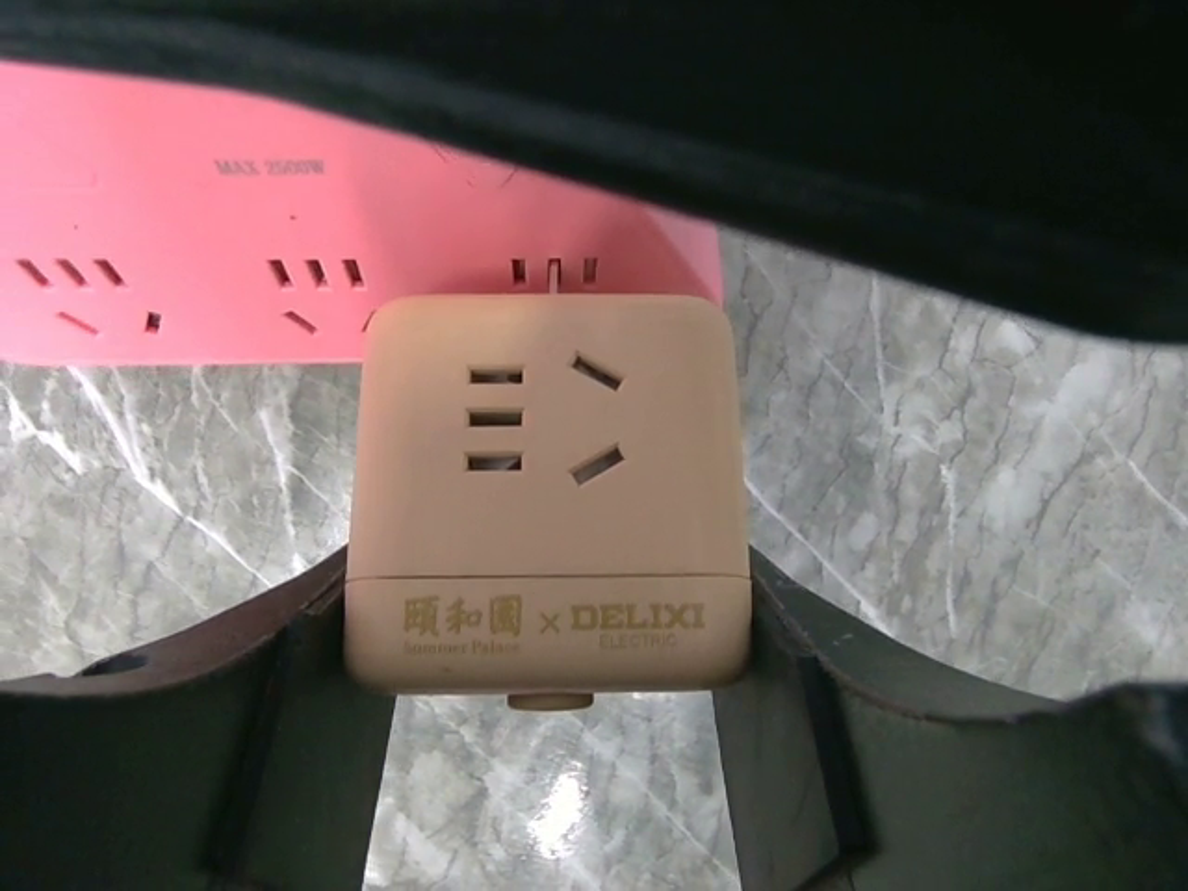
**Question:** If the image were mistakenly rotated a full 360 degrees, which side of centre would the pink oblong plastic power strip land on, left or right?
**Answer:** left

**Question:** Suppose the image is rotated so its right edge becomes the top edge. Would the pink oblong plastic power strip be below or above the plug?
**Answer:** below

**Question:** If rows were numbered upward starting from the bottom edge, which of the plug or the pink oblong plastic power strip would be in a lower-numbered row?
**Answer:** the plug

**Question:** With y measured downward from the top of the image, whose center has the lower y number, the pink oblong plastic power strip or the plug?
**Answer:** the pink oblong plastic power strip

